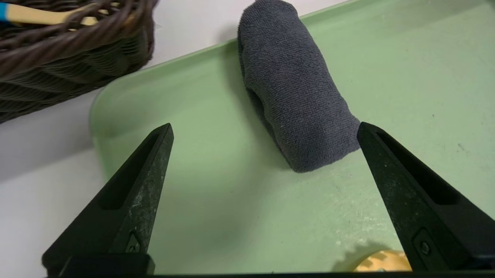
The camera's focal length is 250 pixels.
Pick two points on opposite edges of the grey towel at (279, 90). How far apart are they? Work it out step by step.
Physical size ≈ 6.5 cm
Edges: (253, 105), (326, 64)
Size in pixels = √((326 − 253)² + (105 − 64)²) = 84 px
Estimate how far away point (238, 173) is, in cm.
19.7
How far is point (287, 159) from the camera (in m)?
0.177
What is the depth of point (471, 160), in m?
0.204
